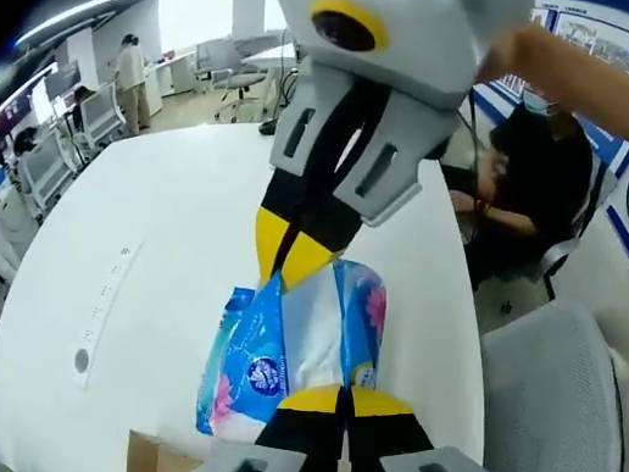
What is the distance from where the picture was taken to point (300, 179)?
0.393 feet

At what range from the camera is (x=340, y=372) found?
112 mm

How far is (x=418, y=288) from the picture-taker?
33.4cm

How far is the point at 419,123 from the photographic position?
0.093 metres

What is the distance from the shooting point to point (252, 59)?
64.61 inches

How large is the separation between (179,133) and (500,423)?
3.302 ft

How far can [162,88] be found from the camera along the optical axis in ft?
10.240

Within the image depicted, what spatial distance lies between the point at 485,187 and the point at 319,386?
3.145 feet

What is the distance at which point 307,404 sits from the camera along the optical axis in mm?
81

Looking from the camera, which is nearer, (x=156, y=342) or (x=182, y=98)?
(x=156, y=342)

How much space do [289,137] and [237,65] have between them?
290.3 centimetres

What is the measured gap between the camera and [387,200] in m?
0.107

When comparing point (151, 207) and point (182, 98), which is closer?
point (151, 207)

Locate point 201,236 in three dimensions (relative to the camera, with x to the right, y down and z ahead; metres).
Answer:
(-0.190, -0.004, 0.403)

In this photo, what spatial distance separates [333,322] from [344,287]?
2.0 centimetres

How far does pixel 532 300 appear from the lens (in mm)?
1116

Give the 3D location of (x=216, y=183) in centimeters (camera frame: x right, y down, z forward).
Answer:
(-20.3, -11.0, 49.6)

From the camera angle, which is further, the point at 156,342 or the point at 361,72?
the point at 156,342

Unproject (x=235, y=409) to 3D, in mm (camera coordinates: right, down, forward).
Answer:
(-42, 82, 101)

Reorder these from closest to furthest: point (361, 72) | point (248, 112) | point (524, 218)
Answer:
1. point (361, 72)
2. point (524, 218)
3. point (248, 112)

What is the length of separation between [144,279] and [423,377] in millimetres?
430

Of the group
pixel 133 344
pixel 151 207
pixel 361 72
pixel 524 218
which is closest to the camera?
pixel 361 72

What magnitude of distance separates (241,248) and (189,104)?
12.149 ft
